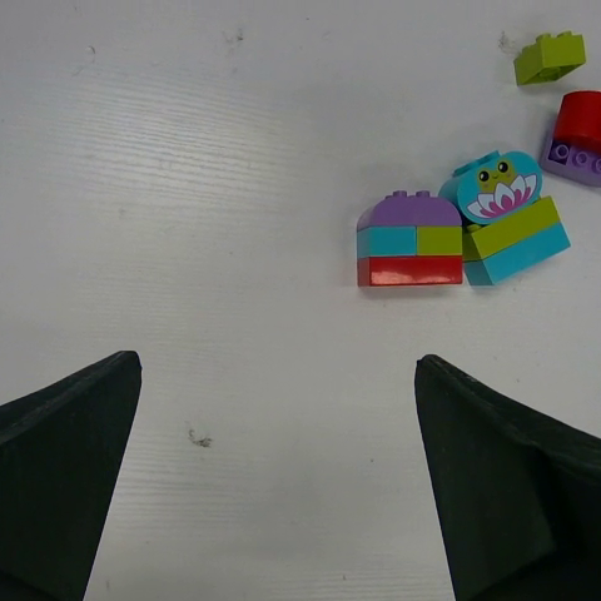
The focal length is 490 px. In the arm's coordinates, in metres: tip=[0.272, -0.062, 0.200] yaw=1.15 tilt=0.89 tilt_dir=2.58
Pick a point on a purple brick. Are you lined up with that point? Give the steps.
Purple brick: at (398, 209)
Spot straight below the gripper: (240, 332)
Gap right in the picture ≈ 0.097 m
Gap up in the picture ≈ 0.079 m
Picture right, in the arm's axes = (cos(yaw), sin(yaw)) = (cos(1.15), sin(1.15)) = (0.408, 0.913)
Picture up, in the arm's axes = (-sin(yaw), cos(yaw)) = (-0.913, 0.408)
Move = gap right · picture right + gap up · picture up = 0.097 · (0.408, 0.913) + 0.079 · (-0.913, 0.408) = (-0.033, 0.121) m
New position = tip + move = (0.272, -0.062) + (-0.033, 0.121) = (0.239, 0.059) m
Distance to move = √((-0.033)² + 0.121²) = 0.125 m
Lined up (within 0.02 m)? 0.125 ≥ 0.02, so no
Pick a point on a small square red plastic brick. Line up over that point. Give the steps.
Small square red plastic brick: at (599, 122)
Spot straight below the gripper: (240, 332)
Gap right in the picture ≈ 0.233 m
Gap up in the picture ≈ 0.140 m
Picture right, in the arm's axes = (cos(yaw), sin(yaw)) = (cos(1.15), sin(1.15)) = (0.408, 0.913)
Picture up, in the arm's axes = (-sin(yaw), cos(yaw)) = (-0.913, 0.408)
Move = gap right · picture right + gap up · picture up = 0.233 · (0.408, 0.913) + 0.140 · (-0.913, 0.408) = (-0.033, 0.270) m
New position = tip + move = (0.272, -0.062) + (-0.033, 0.270) = (0.239, 0.208) m
Distance to move = √((-0.033)² + 0.270²) = 0.272 m
Lined up to begin with (within 0.02 m)? 0.272 ≥ 0.02, so no
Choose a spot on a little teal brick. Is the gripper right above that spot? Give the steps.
Little teal brick: at (376, 241)
Spot straight below the gripper: (240, 332)
Gap right in the picture ≈ 0.083 m
Gap up in the picture ≈ 0.059 m
Picture right, in the arm's axes = (cos(yaw), sin(yaw)) = (cos(1.15), sin(1.15)) = (0.408, 0.913)
Picture up, in the arm's axes = (-sin(yaw), cos(yaw)) = (-0.913, 0.408)
Move = gap right · picture right + gap up · picture up = 0.083 · (0.408, 0.913) + 0.059 · (-0.913, 0.408) = (-0.020, 0.100) m
New position = tip + move = (0.272, -0.062) + (-0.020, 0.100) = (0.252, 0.038) m
Distance to move = √((-0.020)² + 0.100²) = 0.102 m
Lined up (within 0.02 m)? 0.102 ≥ 0.02, so no
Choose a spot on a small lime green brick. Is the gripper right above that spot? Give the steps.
Small lime green brick: at (549, 59)
Spot straight below the gripper: (240, 332)
Gap right in the picture ≈ 0.200 m
Gap up in the picture ≈ 0.182 m
Picture right, in the arm's axes = (cos(yaw), sin(yaw)) = (cos(1.15), sin(1.15)) = (0.408, 0.913)
Picture up, in the arm's axes = (-sin(yaw), cos(yaw)) = (-0.913, 0.408)
Move = gap right · picture right + gap up · picture up = 0.200 · (0.408, 0.913) + 0.182 · (-0.913, 0.408) = (-0.085, 0.257) m
New position = tip + move = (0.272, -0.062) + (-0.085, 0.257) = (0.187, 0.195) m
Distance to move = √((-0.085)² + 0.257²) = 0.271 m
Lined up (within 0.02 m)? 0.271 ≥ 0.02, so no
